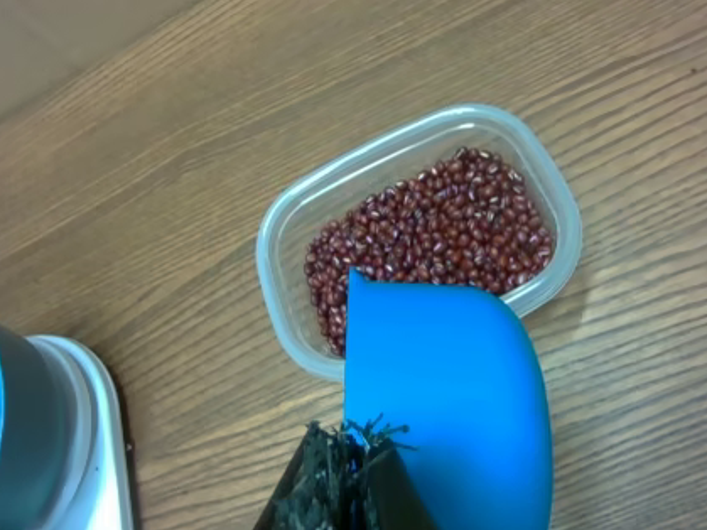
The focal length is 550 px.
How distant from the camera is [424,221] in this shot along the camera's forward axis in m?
0.305

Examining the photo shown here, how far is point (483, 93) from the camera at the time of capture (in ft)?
1.203

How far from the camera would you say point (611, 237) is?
0.309 meters

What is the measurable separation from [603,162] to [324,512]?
12.38 inches

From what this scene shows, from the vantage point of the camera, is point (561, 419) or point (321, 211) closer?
point (561, 419)

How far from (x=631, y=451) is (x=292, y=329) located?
18.2cm

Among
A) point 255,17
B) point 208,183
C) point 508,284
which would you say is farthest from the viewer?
point 255,17

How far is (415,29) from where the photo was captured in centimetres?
40.3

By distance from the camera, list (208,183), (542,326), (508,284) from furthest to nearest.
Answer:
1. (208,183)
2. (542,326)
3. (508,284)

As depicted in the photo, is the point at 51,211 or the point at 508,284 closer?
the point at 508,284

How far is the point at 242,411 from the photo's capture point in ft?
1.159

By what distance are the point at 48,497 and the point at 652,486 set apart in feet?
1.099

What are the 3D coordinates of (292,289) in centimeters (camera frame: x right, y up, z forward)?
(-3.4, -1.3, 30.7)

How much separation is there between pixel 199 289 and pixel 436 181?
0.622 feet

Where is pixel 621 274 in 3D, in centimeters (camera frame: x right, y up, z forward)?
(14.9, -0.5, 30.1)

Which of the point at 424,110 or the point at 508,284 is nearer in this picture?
the point at 508,284

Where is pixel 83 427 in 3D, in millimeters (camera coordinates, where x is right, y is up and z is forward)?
(-170, -103, 347)

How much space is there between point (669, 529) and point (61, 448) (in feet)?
1.096

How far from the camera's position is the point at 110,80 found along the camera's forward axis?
502 mm

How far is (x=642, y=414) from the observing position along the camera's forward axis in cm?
27.7

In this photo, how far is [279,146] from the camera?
411 millimetres

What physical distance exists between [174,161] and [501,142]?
27.3cm

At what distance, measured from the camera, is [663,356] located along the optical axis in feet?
0.924
